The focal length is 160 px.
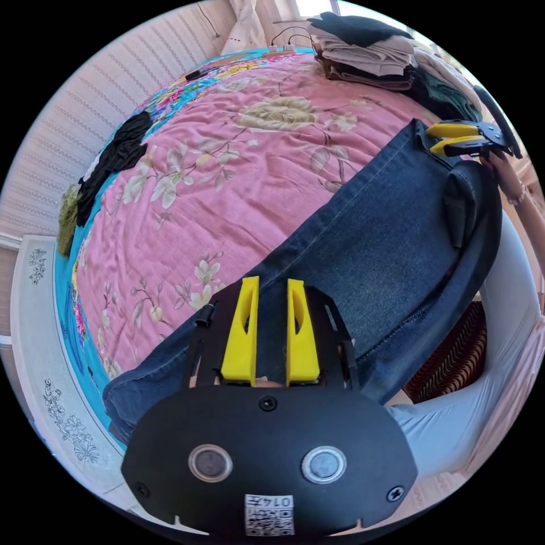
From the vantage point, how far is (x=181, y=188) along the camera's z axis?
0.277m

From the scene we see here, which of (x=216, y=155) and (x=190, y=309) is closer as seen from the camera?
(x=190, y=309)

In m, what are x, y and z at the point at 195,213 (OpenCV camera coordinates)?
(-0.146, -0.119, 0.260)

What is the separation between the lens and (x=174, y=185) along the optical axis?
283 mm

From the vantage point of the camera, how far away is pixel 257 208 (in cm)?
24.2

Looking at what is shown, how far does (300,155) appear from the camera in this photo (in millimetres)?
239

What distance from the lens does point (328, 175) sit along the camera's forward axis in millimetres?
226

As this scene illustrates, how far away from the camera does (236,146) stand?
0.270 metres

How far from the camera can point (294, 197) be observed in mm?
233

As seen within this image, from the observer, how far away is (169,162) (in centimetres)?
29.9

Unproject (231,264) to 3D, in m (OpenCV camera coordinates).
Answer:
(-0.064, -0.019, 0.230)

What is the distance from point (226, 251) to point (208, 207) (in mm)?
100

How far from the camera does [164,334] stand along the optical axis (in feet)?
0.764

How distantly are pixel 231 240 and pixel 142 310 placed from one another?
23.3cm

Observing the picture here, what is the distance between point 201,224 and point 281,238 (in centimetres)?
14.3

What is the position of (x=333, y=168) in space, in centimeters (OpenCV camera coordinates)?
(10.1, -18.7, 22.5)

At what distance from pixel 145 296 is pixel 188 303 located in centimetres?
11.9

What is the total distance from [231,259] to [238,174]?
0.558ft

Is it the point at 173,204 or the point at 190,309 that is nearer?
the point at 190,309

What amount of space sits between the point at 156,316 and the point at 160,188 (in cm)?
29.6
